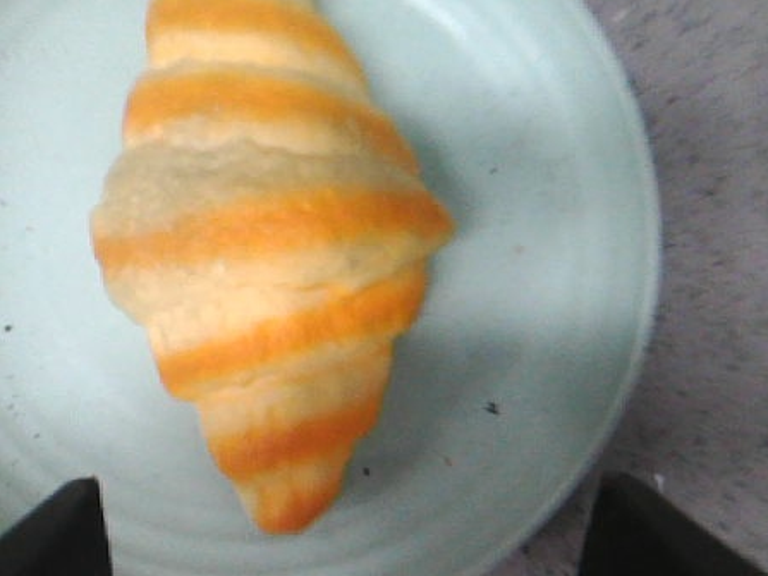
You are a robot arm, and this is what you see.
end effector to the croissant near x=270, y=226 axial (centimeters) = 6.6
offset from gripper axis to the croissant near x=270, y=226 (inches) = left by 0.7, up by 1.1
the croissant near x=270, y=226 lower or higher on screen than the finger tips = higher
